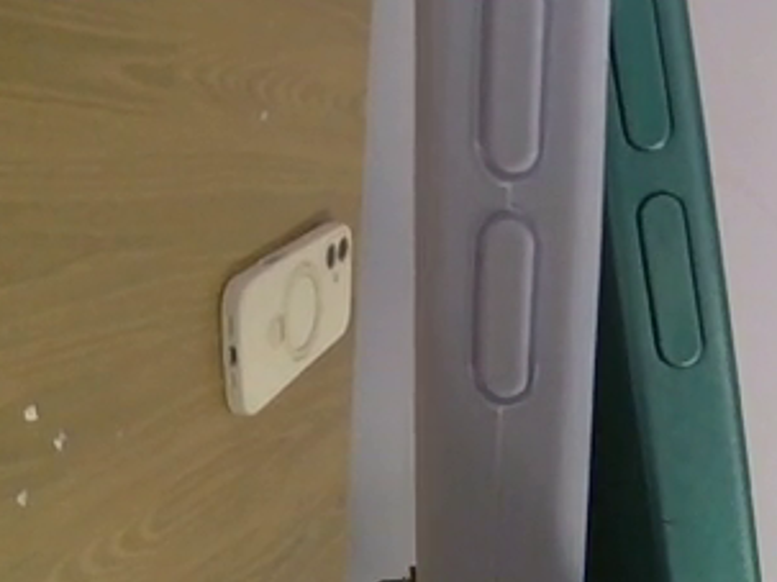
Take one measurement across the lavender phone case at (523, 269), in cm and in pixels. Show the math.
Physical size ≈ 1.1 cm
Opposite edges: (416, 269), (598, 269)
Size in pixels = 598 - 416 = 182 px
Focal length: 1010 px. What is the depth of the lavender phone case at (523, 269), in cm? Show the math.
Depth = focal length * physical size / size in pixels = 1010 * 1.1 / 182 = 6.1 cm
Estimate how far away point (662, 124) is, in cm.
7.5
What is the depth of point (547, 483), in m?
0.064
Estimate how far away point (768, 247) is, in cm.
70.4
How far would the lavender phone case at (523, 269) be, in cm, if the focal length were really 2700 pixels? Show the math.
Depth = focal length * physical size / size in pixels = 2700 * 1.1 / 182 = 16.3 cm
